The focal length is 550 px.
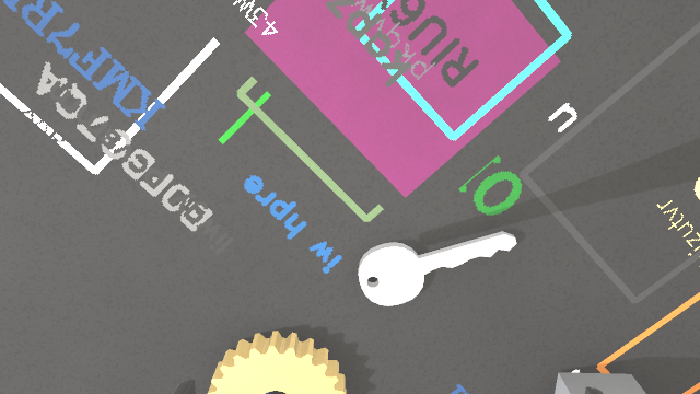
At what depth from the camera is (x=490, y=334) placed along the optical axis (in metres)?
0.19

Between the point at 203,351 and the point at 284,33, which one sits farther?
the point at 203,351

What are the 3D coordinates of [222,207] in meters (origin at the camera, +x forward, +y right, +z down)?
(0.178, -0.041, 0.003)

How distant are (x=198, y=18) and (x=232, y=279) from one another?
85 mm

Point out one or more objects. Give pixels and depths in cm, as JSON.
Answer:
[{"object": "key", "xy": [411, 267], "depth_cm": 18.0}]

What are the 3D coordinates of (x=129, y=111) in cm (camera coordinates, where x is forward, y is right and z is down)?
(16.8, -6.8, -2.6)

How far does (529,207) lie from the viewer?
177 millimetres

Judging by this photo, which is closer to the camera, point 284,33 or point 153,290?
point 284,33

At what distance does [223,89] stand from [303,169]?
0.03m

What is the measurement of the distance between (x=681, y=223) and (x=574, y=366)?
0.201ft

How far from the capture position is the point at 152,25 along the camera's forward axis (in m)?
0.16

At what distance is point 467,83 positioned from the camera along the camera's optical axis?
165 mm

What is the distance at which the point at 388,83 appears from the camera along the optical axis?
0.17 meters

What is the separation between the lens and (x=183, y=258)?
0.18 meters

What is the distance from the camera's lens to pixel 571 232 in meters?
0.18

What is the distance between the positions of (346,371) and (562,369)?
78 millimetres

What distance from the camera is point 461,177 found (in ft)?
0.57
